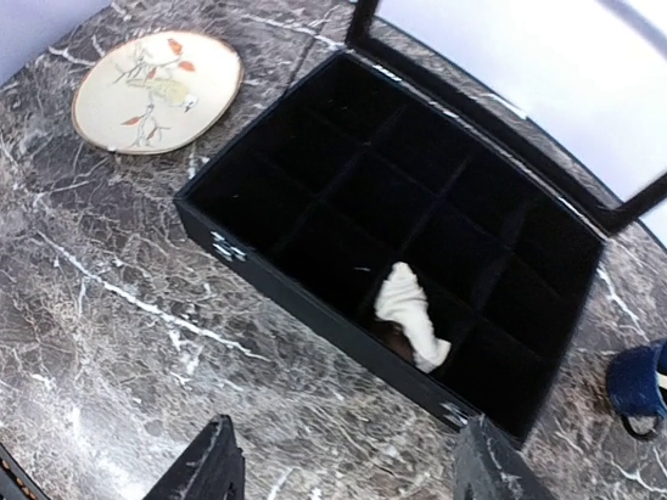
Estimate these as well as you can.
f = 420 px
What is the distance that the fingertips are from the black case @ 353,179? I need it in cm.
roughly 32.5 cm
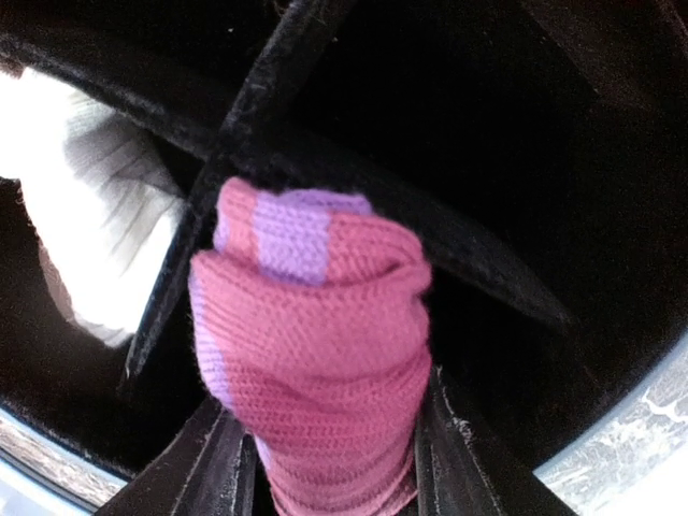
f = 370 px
What is the distance that the fingertips are from the sock @ 309,285? I need it in cm.
roughly 3.7 cm
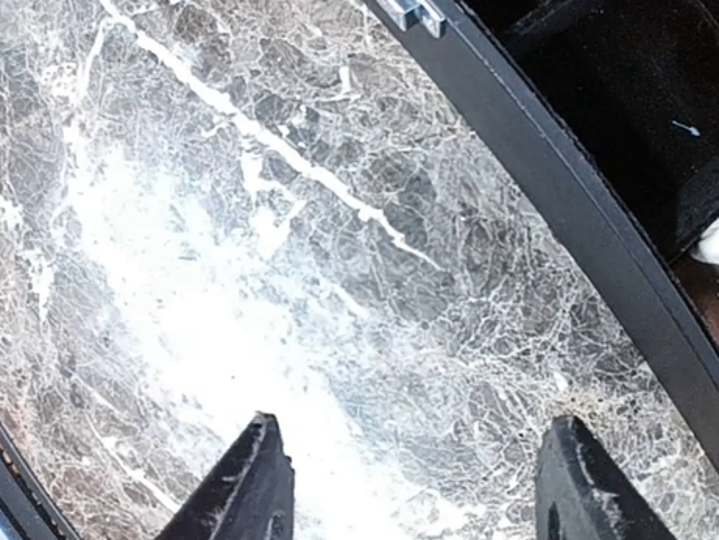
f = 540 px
What is the distance that the fingertips are from the black case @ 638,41? I need it in cm.
roughly 18.8 cm
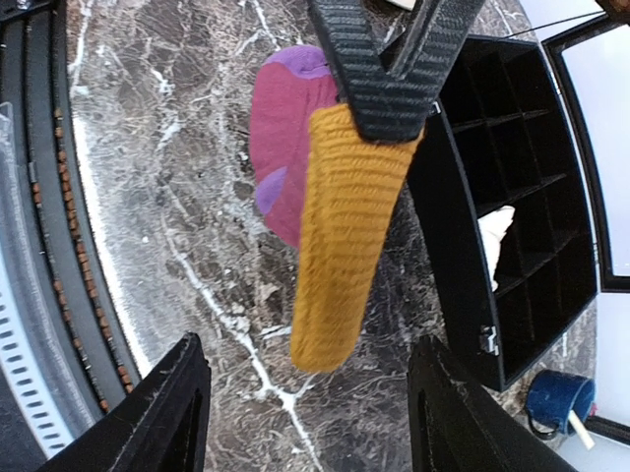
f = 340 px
What is the distance that the fingertips are from the sock @ 355,179? I need it in cm.
roughly 4.5 cm
